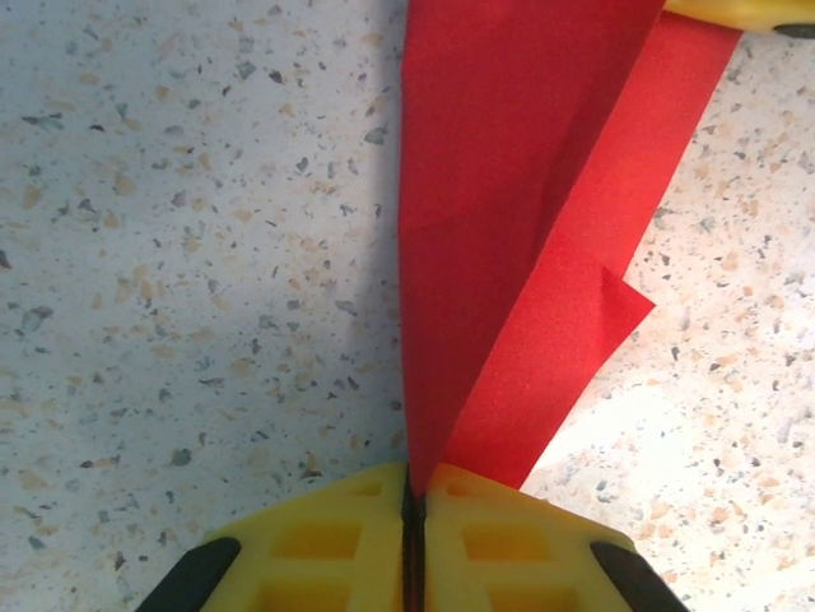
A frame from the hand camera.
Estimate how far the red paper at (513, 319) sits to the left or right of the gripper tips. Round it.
Right 2 cm.
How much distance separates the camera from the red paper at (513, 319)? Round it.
9 cm.
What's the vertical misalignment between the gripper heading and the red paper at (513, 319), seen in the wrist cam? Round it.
Up 3 cm.
